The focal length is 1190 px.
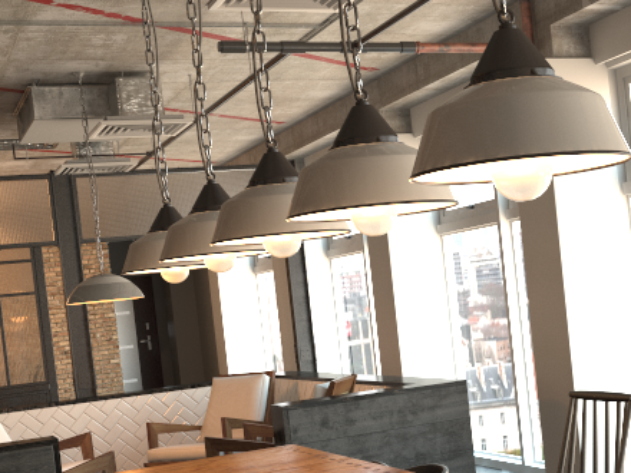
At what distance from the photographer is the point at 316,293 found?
1224 cm

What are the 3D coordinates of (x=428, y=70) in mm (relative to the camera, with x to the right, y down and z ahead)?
(820, -1188, 8686)

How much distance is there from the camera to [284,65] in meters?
8.78

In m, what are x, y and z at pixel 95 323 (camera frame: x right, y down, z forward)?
(-2.66, 1.10, 15.53)

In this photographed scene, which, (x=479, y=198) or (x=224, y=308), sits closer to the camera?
(x=479, y=198)

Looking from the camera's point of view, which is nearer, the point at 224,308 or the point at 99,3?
the point at 99,3

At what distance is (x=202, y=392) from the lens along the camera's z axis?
10.3 metres

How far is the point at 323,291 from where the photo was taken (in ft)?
40.2

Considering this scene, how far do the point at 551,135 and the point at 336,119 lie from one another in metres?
8.90

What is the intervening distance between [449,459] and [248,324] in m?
7.88

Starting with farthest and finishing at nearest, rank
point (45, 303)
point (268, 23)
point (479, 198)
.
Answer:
1. point (45, 303)
2. point (479, 198)
3. point (268, 23)

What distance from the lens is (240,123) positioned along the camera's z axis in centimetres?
1131

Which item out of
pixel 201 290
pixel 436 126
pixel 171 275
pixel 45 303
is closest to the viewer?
pixel 436 126

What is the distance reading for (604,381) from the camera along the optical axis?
22.5ft

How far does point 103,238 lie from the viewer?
35.6 ft

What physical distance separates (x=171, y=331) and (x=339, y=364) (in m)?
5.84

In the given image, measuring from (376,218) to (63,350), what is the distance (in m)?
13.4

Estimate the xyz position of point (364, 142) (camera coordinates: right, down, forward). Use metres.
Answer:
(0.10, -0.19, 2.46)

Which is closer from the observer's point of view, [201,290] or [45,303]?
[45,303]

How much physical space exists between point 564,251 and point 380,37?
2121 millimetres

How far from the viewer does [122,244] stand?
18.3m

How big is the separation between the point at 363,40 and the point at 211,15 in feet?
3.55

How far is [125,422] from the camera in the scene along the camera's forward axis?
1004cm
